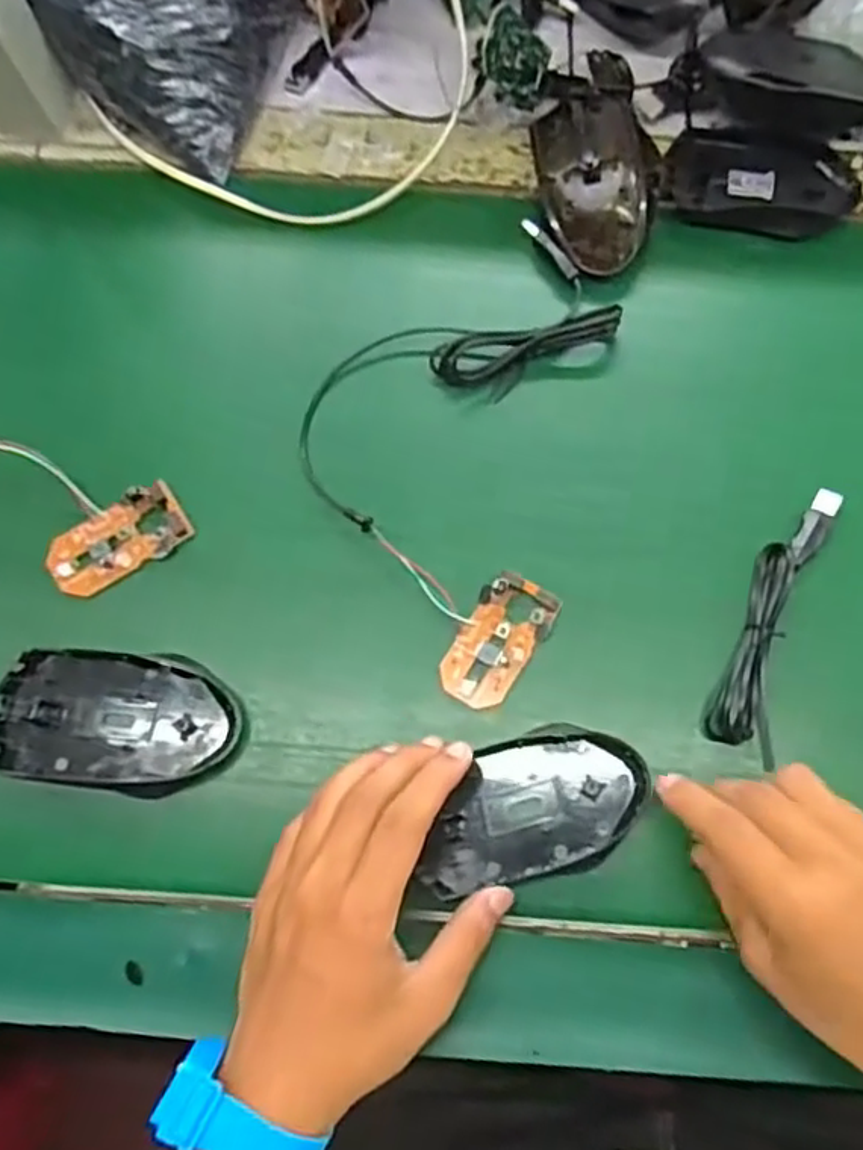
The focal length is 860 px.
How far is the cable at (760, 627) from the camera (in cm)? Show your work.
Endpoints: (836, 492), (763, 770)
True size: about 14.3 cm
Apparent size = sqrt((836 - 763)^2 + (770 - 492)^2) = 287 px
Depth = focal length * true size / apparent size = 860 * 14.3 / 287 = 42.9 cm
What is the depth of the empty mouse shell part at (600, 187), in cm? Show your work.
Endpoints: (592, 95), (592, 278)
True size: about 10.4 cm
Apparent size = 278 - 95 = 183 px
Depth = focal length * true size / apparent size = 860 * 10.4 / 183 = 48.9 cm
